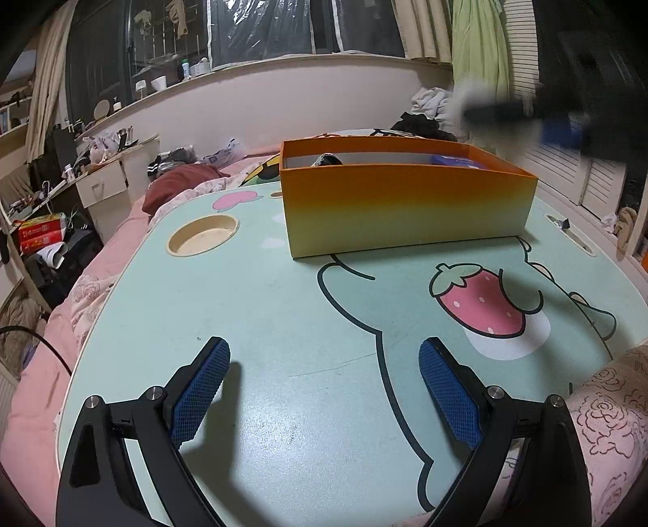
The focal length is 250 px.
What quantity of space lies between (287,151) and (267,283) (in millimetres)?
139

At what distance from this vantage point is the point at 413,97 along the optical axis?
1.10 metres

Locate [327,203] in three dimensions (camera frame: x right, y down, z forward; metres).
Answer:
(0.003, -0.040, 0.148)

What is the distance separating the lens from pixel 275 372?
11.2cm

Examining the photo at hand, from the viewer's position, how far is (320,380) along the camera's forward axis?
10.8 cm

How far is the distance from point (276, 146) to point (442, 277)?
1.34 meters

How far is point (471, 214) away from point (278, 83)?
1320 mm

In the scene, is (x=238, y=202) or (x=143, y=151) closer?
(x=238, y=202)

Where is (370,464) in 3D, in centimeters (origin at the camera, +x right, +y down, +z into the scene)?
(1.9, 7.7, 7.5)

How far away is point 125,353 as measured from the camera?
116 millimetres

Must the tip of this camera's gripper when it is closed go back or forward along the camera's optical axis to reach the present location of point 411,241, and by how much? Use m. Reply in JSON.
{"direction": "forward", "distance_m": 0.048}

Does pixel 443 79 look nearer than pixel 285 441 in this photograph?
No

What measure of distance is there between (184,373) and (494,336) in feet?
0.51

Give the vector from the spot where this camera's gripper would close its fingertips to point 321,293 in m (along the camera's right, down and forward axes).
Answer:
(-0.001, -0.021, 0.020)

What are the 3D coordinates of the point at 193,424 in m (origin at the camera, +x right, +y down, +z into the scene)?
(-0.046, 0.055, 0.067)

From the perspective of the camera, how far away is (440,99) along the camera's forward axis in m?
1.04

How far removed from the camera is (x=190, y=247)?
20.3 centimetres

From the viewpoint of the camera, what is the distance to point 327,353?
0.12m

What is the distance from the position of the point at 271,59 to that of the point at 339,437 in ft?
4.83

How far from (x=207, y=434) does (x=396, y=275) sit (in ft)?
0.47

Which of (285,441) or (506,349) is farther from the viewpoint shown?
(506,349)

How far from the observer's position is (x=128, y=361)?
0.367 feet

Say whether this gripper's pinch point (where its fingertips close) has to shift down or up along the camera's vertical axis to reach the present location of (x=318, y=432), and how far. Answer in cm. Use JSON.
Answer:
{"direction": "down", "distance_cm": 3.3}

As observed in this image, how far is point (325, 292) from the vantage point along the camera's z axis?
151 mm

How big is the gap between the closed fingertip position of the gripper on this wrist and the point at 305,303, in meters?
0.02

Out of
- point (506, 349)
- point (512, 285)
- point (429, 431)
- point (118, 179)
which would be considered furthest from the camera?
point (118, 179)

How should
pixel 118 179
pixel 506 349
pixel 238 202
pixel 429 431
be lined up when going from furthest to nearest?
1. pixel 118 179
2. pixel 238 202
3. pixel 506 349
4. pixel 429 431
